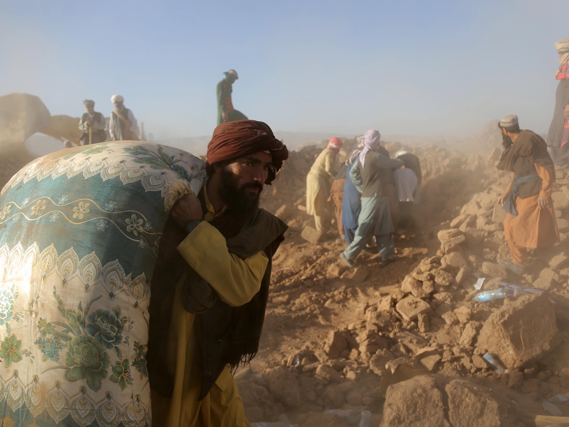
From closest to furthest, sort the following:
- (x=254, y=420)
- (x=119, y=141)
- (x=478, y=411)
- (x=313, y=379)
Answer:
(x=119, y=141) → (x=478, y=411) → (x=254, y=420) → (x=313, y=379)

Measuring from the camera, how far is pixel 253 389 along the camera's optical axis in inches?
128

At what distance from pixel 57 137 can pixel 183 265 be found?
54.5ft

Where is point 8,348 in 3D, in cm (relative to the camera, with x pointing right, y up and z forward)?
(-95, -47, 129)

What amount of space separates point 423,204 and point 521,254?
3028 millimetres

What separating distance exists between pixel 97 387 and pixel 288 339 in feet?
11.2

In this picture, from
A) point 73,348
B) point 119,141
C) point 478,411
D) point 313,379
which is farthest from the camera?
point 313,379

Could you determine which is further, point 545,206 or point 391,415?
point 545,206

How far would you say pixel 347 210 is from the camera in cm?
658

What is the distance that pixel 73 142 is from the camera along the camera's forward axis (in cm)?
1532

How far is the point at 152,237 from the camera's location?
139 cm

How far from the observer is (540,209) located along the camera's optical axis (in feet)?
15.0

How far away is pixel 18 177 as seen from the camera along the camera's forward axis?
5.07 feet

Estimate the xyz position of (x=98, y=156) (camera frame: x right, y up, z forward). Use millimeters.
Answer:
(-733, 224, 1467)

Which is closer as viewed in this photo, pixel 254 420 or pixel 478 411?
pixel 478 411

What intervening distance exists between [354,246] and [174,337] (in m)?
4.84

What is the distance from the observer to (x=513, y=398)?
300 cm

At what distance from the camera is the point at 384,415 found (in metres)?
2.48

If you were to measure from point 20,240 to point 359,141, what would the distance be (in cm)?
584

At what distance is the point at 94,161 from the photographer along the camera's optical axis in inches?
56.9

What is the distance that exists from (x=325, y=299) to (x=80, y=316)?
4.64 metres

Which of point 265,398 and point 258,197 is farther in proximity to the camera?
point 265,398

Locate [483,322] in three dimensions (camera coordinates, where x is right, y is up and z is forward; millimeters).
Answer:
(2080, -1144, 3821)
